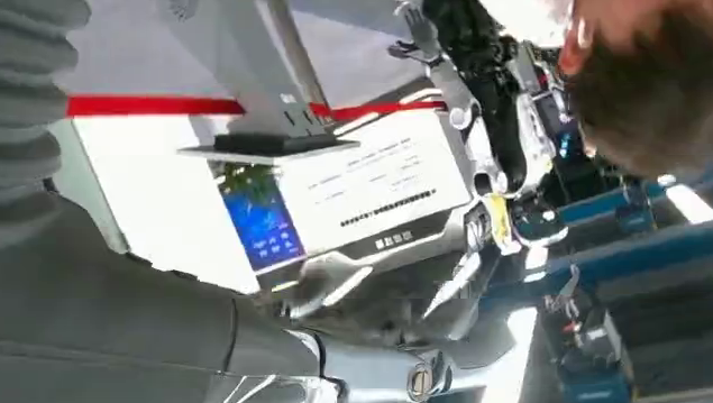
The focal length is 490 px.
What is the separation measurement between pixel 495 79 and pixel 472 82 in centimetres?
15.3

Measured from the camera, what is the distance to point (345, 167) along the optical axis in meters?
7.181

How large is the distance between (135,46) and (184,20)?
151.6 cm

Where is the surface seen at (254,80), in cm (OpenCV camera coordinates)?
(-27.2, -32.7, 132.2)

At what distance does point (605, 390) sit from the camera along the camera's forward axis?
1.846 metres

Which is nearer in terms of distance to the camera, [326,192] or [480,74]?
[480,74]

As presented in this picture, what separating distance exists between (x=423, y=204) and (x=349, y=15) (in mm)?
4260

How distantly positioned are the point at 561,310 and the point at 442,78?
1089 mm

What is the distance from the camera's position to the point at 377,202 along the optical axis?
7.259m

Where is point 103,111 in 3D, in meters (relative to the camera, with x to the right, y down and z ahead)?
(-0.537, -0.192, 1.066)

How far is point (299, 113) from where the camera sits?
1.393 meters

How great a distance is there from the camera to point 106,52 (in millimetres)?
2605

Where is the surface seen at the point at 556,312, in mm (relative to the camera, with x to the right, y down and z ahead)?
(848, 471, 2006)

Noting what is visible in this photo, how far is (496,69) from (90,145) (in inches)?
91.13

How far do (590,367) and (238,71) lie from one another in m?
1.706

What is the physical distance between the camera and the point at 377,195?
727.1 cm

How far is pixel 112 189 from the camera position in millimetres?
2911

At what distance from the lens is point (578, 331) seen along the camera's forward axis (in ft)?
6.394

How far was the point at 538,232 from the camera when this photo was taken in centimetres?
193.6
